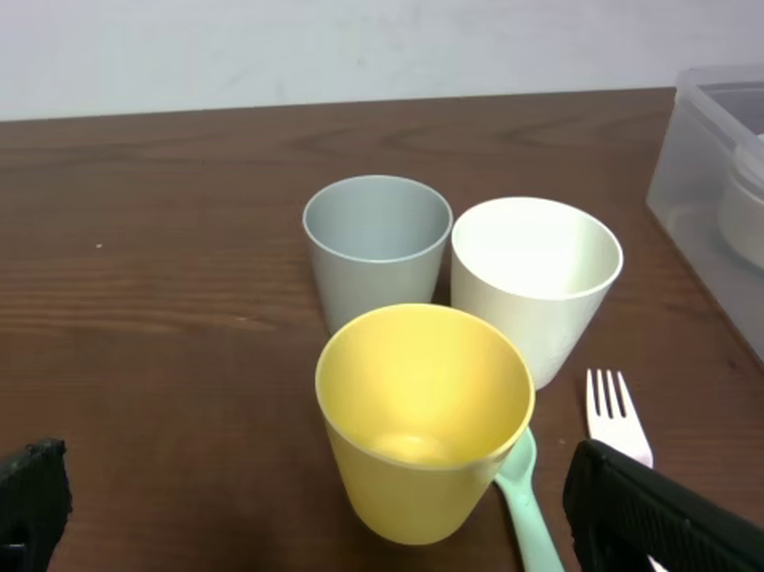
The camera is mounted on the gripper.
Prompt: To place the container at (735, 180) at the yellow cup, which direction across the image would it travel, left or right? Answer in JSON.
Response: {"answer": "left"}

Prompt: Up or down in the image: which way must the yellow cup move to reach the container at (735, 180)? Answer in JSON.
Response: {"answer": "up"}

